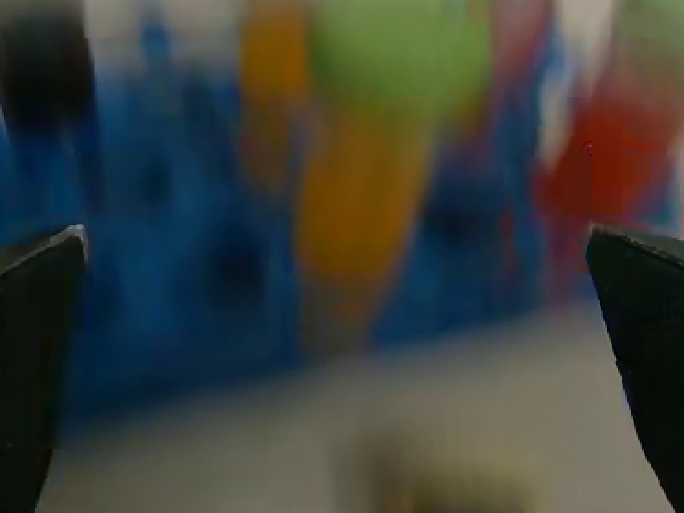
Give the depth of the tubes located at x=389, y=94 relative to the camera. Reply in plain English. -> About 131 millimetres from the camera.
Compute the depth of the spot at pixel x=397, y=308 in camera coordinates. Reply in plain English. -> Roughly 209 millimetres.
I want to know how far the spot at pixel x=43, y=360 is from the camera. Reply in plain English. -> Around 82 millimetres.
